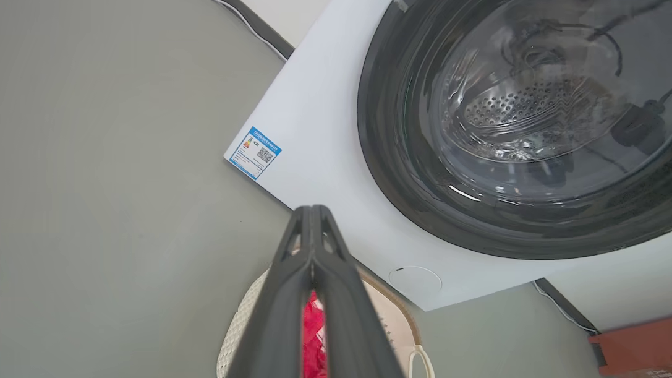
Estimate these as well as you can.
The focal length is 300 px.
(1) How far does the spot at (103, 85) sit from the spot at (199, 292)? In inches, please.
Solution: 16.0 inches
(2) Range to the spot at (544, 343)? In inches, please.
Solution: 44.0 inches
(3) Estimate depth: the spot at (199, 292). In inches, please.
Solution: 17.5 inches
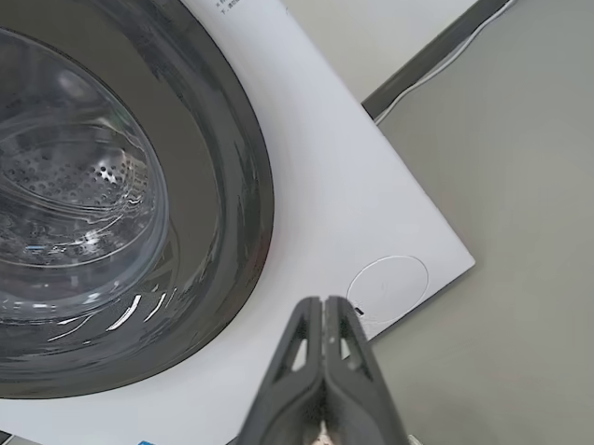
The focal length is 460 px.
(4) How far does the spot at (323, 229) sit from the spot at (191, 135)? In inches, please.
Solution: 6.9 inches
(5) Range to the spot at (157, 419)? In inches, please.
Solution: 24.1 inches
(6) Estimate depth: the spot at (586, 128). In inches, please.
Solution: 23.9 inches
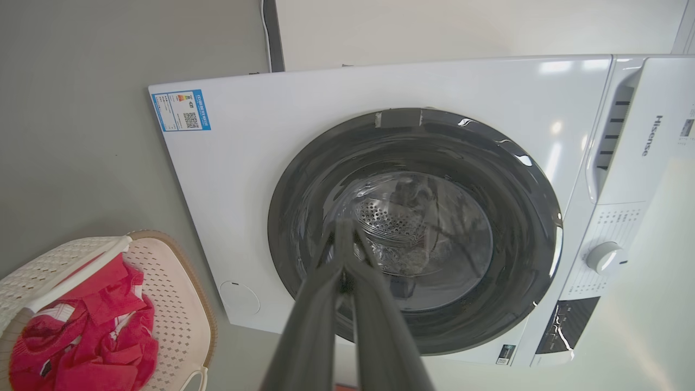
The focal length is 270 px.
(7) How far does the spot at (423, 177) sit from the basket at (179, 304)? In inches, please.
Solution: 18.2 inches
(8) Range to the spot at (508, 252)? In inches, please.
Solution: 16.1 inches
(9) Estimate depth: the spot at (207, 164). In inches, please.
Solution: 18.5 inches
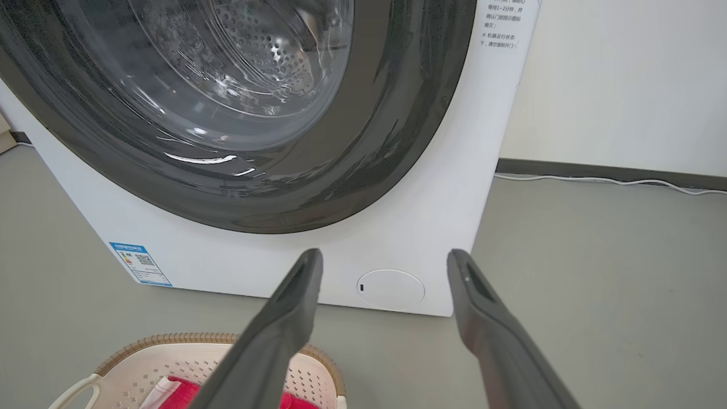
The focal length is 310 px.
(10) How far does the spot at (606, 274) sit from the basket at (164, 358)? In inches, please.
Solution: 28.7 inches
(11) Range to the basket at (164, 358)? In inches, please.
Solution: 14.6 inches
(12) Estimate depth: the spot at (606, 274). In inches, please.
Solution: 21.8 inches
